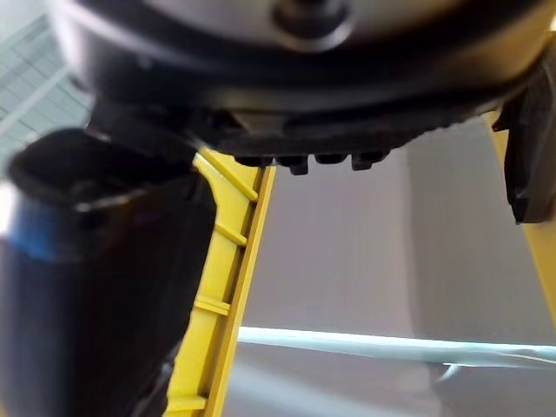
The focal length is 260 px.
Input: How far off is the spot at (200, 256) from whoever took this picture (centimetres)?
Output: 8.7 cm
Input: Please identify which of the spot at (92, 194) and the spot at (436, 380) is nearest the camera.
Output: The spot at (92, 194)
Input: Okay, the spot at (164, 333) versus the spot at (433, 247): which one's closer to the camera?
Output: The spot at (164, 333)
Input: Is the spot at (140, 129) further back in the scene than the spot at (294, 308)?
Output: Nope
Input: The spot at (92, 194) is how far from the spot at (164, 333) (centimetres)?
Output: 4.6 cm
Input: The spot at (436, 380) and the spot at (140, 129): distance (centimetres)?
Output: 88.5 cm
